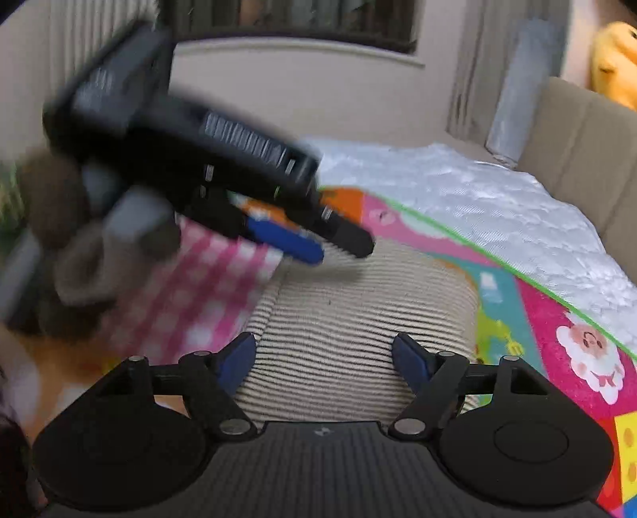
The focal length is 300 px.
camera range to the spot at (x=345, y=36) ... 1101 millimetres
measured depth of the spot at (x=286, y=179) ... 102 millimetres
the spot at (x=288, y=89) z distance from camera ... 1218 millimetres
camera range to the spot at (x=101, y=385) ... 62 millimetres
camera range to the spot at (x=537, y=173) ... 632 millimetres
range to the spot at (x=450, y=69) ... 1180 millimetres
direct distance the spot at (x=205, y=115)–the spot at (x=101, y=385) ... 93 millimetres
